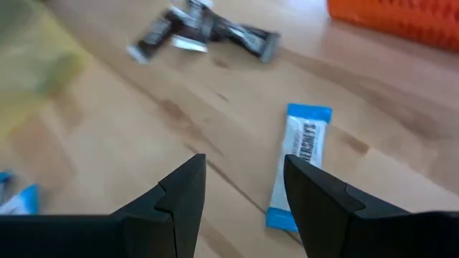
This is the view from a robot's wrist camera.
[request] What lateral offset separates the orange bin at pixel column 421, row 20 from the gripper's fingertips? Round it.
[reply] right: 0.13 meters
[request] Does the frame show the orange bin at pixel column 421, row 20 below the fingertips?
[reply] no
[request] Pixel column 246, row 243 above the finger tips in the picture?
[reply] no
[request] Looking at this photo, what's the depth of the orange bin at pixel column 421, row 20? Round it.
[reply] approx. 0.17 meters
